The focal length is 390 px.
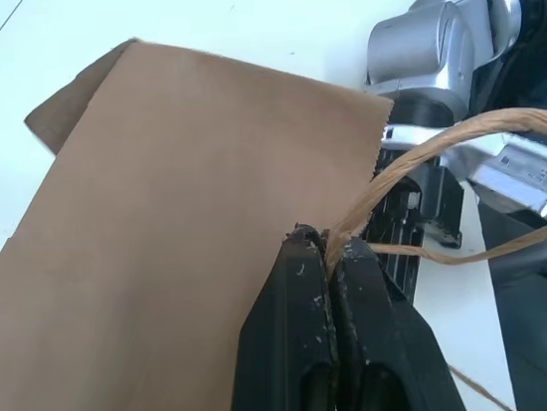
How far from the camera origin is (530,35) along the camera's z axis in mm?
268

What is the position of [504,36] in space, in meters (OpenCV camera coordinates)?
(0.150, -0.110, 0.250)

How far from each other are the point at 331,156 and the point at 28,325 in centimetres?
10.2

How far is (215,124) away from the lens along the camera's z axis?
0.14 meters

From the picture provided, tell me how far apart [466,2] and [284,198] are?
20.3cm

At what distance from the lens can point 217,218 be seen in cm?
12.5

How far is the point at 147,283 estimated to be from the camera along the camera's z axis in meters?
0.12

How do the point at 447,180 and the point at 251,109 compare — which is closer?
the point at 251,109

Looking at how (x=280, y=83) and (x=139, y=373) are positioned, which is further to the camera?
(x=280, y=83)

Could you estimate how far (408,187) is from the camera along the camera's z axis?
18.9 centimetres

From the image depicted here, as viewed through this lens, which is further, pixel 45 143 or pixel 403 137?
pixel 403 137

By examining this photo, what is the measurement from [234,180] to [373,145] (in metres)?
0.05

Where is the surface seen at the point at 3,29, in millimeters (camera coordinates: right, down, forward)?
(-229, -149, 339)

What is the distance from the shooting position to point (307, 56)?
1.090 feet

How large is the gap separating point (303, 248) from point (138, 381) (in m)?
0.06

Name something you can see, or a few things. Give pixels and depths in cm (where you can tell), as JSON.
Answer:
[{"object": "bag", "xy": [167, 217], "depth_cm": 12.6}, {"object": "pale tabletop", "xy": [167, 6]}]

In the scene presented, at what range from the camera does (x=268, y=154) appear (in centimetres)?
13.3

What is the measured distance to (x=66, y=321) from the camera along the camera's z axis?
111mm
